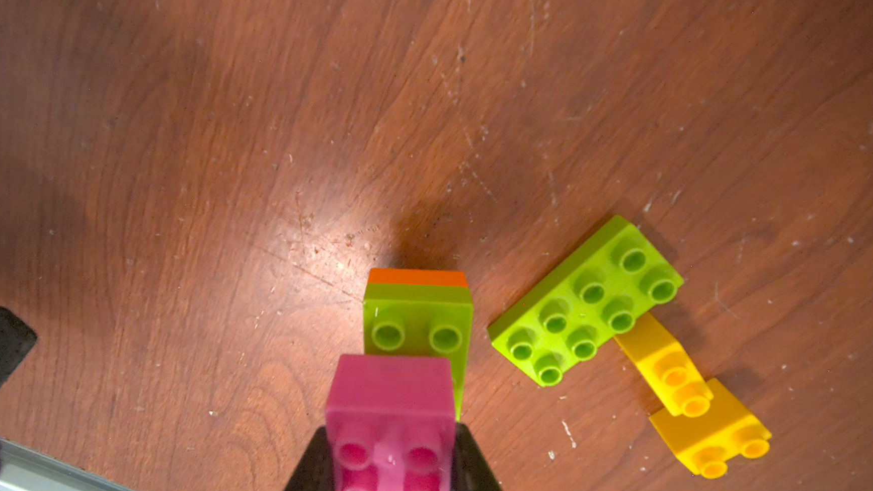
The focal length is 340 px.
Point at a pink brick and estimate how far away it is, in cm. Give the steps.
Pixel: (390, 409)
Edges: (328, 434), (454, 438)
Size in pixels = √((454 - 328)² + (438 - 434)²) = 126 px
Physical size ≈ 3.0 cm
Distance = focal length · physical size / size in pixels = 340 · 3.0 / 126 = 8.1 cm
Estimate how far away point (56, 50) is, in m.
0.11
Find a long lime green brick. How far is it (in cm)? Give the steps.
Pixel: (615, 277)
Edges: (552, 271), (610, 338)
Size in pixels = √((610 - 552)² + (338 - 271)²) = 89 px
Physical size ≈ 3.4 cm
Distance = focal length · physical size / size in pixels = 340 · 3.4 / 89 = 13.0 cm
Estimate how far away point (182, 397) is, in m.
0.17
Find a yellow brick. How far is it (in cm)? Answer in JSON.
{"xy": [706, 439], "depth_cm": 13.6}
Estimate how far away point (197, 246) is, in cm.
13.6
